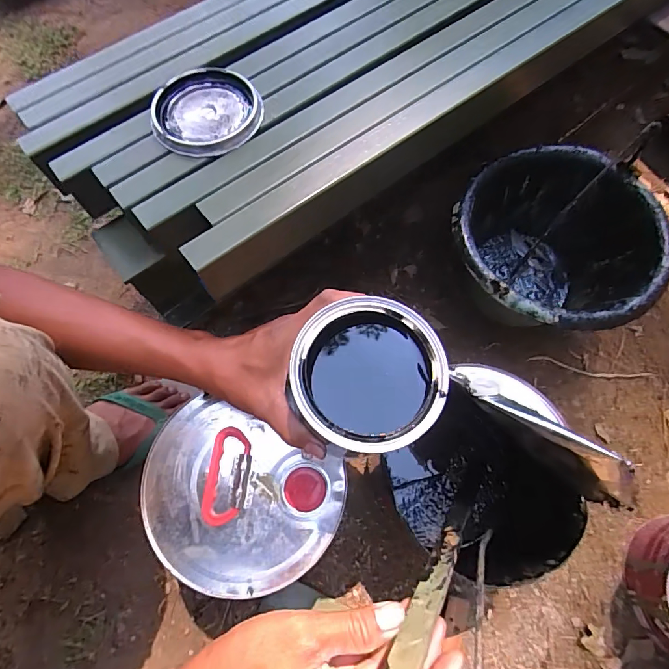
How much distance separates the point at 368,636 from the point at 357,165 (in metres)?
0.35

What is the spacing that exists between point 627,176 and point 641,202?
0.04m

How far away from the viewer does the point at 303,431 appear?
1.096 feet

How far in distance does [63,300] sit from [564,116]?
898mm

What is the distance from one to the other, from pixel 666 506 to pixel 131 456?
0.70 meters

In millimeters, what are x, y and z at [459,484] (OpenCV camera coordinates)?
(166, 197, 567)

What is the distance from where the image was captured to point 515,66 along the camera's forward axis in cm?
42.2

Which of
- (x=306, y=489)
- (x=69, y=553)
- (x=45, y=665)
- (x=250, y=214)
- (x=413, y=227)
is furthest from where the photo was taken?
(x=413, y=227)

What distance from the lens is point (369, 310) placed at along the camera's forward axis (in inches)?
12.43

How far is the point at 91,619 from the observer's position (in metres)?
0.52

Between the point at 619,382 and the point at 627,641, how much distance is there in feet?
1.05

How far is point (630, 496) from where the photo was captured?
1.003ft

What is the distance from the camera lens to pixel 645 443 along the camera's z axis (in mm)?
590

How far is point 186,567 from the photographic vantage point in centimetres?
37.2

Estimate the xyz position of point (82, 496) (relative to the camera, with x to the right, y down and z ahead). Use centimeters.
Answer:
(-33.8, 21.7, 56.8)

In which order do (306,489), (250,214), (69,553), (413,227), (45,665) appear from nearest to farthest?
(250,214), (306,489), (45,665), (69,553), (413,227)

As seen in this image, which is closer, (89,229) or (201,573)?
(201,573)

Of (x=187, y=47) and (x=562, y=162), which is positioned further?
(x=562, y=162)

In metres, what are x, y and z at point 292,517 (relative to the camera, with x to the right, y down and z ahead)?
(-0.039, 0.166, 0.387)

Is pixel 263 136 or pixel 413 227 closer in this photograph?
pixel 263 136

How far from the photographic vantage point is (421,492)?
561 mm

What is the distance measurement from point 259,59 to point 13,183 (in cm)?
59.2

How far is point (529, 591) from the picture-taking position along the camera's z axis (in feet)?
1.74
